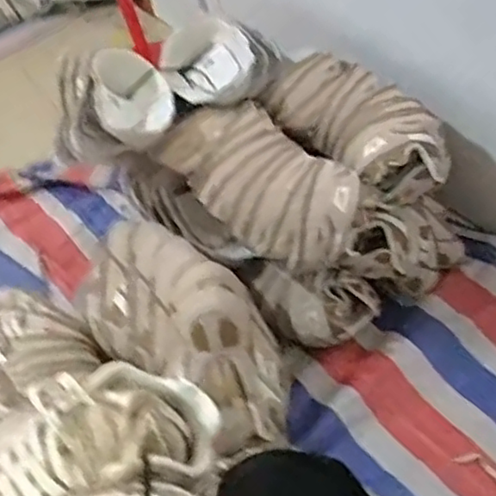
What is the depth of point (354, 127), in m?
0.97
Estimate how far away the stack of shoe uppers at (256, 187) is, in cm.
97.1
